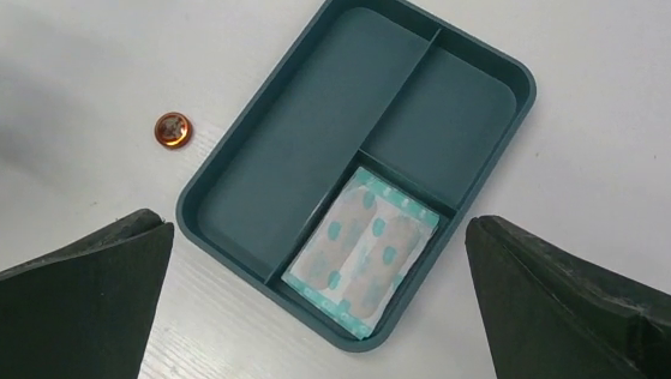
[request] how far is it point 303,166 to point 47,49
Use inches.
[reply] 8.9 inches
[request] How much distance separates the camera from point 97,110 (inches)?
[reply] 14.9 inches
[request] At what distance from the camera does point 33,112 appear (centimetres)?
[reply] 38.1 centimetres
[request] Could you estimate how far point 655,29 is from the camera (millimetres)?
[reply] 365 millimetres
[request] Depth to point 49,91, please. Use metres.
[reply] 0.384 metres
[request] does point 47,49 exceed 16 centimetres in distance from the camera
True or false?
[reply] true
